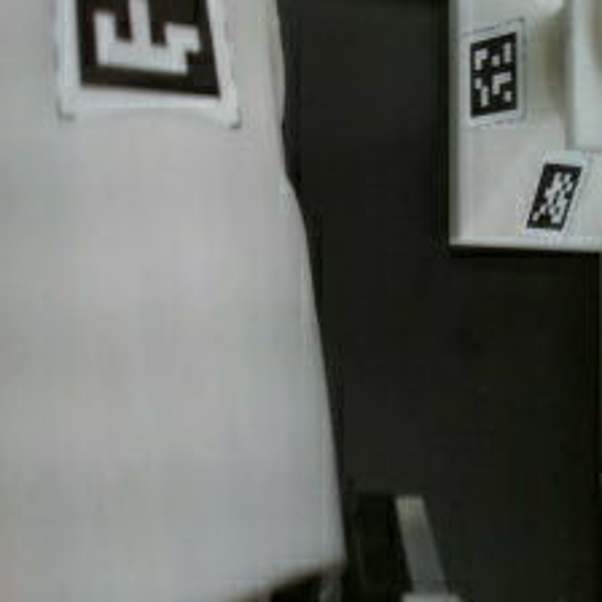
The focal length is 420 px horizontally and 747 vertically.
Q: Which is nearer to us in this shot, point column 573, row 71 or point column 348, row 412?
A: point column 573, row 71
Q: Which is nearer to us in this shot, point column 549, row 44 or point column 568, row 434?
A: point column 549, row 44
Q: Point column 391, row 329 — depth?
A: roughly 0.205 metres
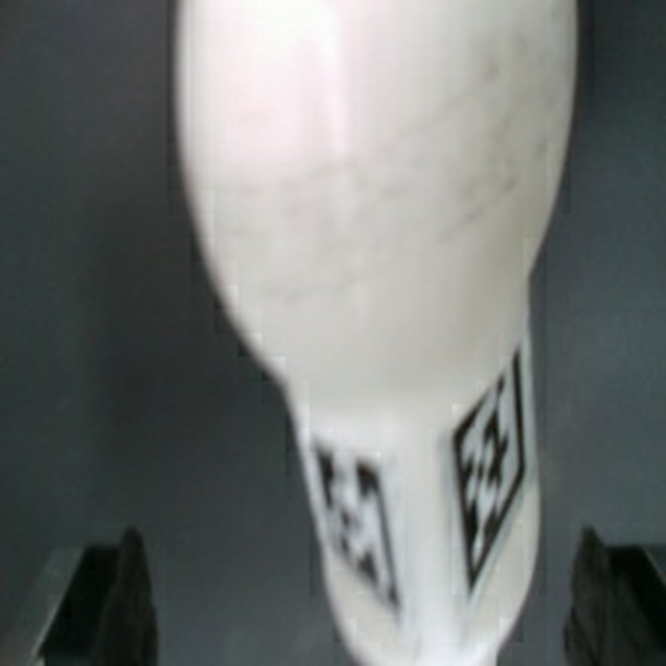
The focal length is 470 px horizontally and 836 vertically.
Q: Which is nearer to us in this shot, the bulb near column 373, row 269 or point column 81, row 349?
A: the bulb near column 373, row 269
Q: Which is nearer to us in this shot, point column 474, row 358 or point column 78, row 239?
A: point column 474, row 358
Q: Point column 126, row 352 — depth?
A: roughly 0.122 metres
